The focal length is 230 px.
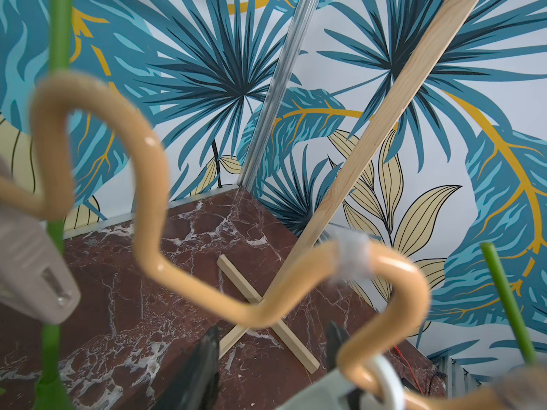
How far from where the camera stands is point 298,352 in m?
0.420

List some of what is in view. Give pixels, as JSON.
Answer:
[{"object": "green stem", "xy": [56, 230]}, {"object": "pale clip", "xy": [316, 394]}, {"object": "beige clip", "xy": [17, 269]}]

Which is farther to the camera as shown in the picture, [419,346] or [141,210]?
[419,346]

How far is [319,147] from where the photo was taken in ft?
2.086

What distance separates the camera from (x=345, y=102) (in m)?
0.567

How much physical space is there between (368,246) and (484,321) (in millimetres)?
674

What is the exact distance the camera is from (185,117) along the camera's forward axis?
1.673 feet

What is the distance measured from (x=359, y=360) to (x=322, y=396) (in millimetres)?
18

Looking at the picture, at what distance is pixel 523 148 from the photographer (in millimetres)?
404

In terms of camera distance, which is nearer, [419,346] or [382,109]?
[382,109]

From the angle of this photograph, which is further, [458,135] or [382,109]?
[458,135]

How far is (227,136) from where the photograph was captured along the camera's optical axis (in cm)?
64.2

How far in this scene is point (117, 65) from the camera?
36.3cm

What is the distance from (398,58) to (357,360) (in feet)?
1.909

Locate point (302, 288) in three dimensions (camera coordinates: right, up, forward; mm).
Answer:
(8, -22, 64)

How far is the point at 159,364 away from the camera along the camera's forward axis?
33.9 centimetres

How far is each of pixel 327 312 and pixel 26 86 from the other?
630 millimetres

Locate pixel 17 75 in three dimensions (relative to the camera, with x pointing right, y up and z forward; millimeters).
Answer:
(-325, 154, 291)
